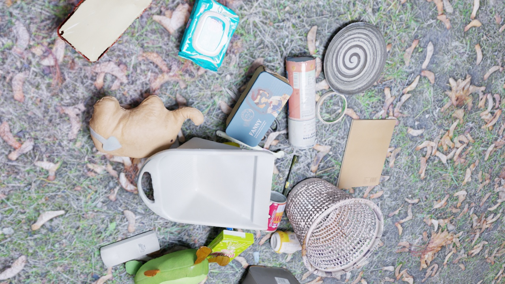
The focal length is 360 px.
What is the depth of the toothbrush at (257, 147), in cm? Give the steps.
Edges: (215, 133), (283, 155)
Actual size parallel to the image plane ≈ 17.7 cm
Size in pixels = sqrt((283 - 215)^2 + (155 - 133)^2) = 71 px
Depth = focal length * actual size / size in pixels = 360 * 17.7 / 71 = 89.7 cm
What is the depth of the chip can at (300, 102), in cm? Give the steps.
Edges: (300, 56), (300, 148)
Actual size parallel to the image plane ≈ 22.1 cm
Size in pixels = 148 - 56 = 92 px
Depth = focal length * actual size / size in pixels = 360 * 22.1 / 92 = 86.5 cm
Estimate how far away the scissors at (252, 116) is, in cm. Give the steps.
Edges: (276, 78), (238, 140)
Actual size parallel to the image plane ≈ 17.4 cm
Size in pixels = sqrt((276 - 238)^2 + (140 - 78)^2) = 73 px
Depth = focal length * actual size / size in pixels = 360 * 17.4 / 73 = 85.8 cm
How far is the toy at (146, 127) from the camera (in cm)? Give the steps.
Edges: (89, 123), (203, 121)
Actual size parallel to the image plane ≈ 23.9 cm
Size in pixels = sqrt((203 - 89)^2 + (123 - 121)^2) = 114 px
Depth = focal length * actual size / size in pixels = 360 * 23.9 / 114 = 75.5 cm
